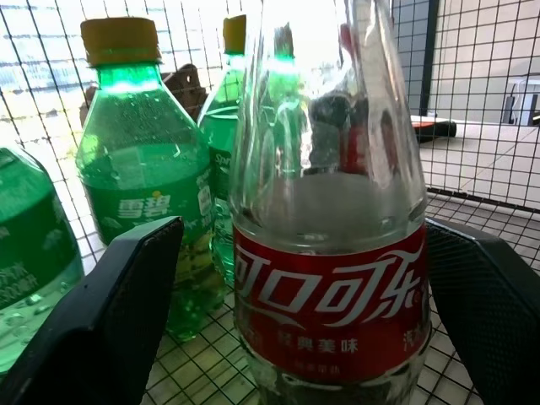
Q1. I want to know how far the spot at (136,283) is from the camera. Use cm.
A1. From the lens, the spot at (136,283) is about 6.7 centimetres away.

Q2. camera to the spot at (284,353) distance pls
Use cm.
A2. Relative to the camera, the spot at (284,353) sits at a depth of 7.8 centimetres.

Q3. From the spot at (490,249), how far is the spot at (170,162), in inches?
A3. Taking depth into account, the spot at (490,249) and the spot at (170,162) are 4.9 inches apart.

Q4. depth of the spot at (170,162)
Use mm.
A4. Along the camera's viewing axis, the spot at (170,162) is 149 millimetres out.

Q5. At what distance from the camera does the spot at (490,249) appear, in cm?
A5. From the viewpoint of this photo, the spot at (490,249) is 7.0 centimetres away.

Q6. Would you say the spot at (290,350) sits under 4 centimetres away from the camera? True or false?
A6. False.

